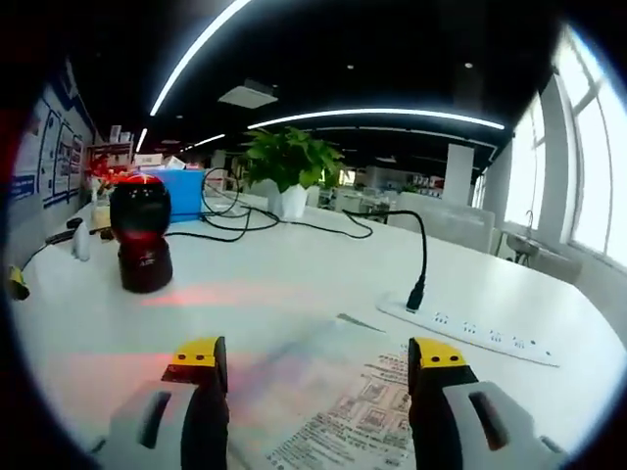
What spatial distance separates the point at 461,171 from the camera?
153.07 inches

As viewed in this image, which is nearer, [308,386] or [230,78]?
[308,386]

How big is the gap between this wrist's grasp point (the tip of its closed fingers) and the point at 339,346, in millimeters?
44

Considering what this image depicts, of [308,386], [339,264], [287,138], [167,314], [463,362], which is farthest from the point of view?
[287,138]

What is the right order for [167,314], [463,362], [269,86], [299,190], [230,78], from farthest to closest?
1. [269,86]
2. [230,78]
3. [299,190]
4. [167,314]
5. [463,362]

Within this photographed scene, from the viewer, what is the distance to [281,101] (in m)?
3.479

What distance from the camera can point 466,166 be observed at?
12.478 ft

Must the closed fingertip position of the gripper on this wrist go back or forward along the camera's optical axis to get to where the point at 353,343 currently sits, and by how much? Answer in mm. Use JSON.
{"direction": "forward", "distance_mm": 36}

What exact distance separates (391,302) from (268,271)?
6.98 inches

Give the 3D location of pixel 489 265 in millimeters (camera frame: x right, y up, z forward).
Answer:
(469, -68, 458)

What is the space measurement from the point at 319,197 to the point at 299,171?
12.350 feet

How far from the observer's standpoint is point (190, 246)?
33.7 cm

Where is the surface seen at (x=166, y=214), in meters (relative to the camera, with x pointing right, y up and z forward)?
(-0.184, 0.031, 0.187)

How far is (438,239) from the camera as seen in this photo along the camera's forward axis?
2.327 feet

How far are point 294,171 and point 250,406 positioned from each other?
60.3cm

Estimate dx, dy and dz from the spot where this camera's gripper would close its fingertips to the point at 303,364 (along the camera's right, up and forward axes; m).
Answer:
(-0.028, -0.036, 0.007)

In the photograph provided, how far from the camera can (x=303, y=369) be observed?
130 mm

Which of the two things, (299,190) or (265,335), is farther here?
(299,190)

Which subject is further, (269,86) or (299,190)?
(269,86)

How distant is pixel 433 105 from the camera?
2.646 meters

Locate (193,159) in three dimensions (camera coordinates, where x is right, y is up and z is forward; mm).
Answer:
(-4049, 2543, 5052)

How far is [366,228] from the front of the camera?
0.702m

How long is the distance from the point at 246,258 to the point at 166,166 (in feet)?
1.178

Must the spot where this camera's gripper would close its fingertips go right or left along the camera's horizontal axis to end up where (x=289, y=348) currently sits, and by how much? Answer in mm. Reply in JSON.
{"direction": "left", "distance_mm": 42}

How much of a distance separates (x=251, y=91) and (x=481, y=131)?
14.657 ft

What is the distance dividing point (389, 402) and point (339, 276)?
0.216 metres

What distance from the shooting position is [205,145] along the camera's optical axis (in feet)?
16.224
